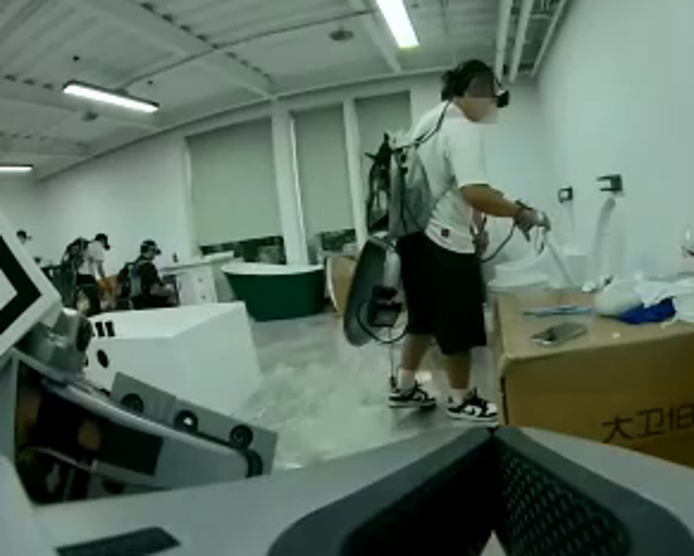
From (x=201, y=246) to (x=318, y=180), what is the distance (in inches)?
75.01

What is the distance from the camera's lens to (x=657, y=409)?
0.605m

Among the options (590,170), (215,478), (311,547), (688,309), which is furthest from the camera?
(590,170)

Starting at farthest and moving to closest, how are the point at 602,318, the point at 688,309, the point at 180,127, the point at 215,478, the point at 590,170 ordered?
the point at 180,127 → the point at 590,170 → the point at 602,318 → the point at 688,309 → the point at 215,478

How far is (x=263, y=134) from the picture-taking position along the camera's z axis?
4.653 m

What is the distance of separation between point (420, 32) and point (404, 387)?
3406 mm

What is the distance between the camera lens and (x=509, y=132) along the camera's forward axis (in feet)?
11.854

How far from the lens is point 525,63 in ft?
11.262

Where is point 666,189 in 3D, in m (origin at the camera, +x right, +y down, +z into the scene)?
(1.286, -0.368, 1.054)

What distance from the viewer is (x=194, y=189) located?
16.607 feet

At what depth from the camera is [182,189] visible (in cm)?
508.2

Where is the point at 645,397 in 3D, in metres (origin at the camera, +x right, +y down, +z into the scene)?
(0.651, 0.300, 0.612)

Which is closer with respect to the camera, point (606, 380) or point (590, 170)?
point (606, 380)

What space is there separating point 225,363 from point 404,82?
3653 mm

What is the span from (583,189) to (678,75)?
1.545m

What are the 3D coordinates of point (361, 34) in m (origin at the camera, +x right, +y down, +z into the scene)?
(-0.016, -2.421, 3.282)

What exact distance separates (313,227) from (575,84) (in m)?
3.405

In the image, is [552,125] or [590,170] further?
[552,125]

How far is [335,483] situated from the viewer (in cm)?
8.4

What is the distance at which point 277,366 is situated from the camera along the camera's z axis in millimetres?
2899

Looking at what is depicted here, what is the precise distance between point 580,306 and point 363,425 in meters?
1.243

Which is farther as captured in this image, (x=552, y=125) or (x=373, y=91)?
(x=373, y=91)

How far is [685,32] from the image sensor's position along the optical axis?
725mm
